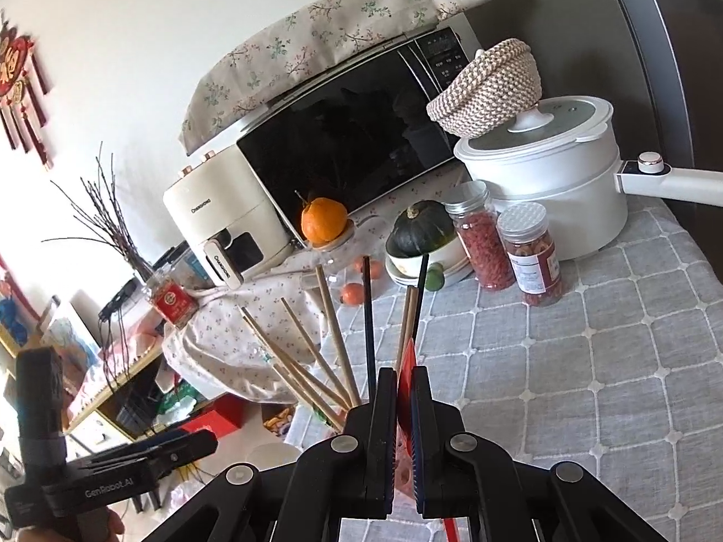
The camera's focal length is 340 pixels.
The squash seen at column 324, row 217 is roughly 7.5 cm across.
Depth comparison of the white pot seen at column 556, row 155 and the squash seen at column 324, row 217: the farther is the squash.
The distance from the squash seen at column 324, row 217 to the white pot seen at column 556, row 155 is 35.0 cm.
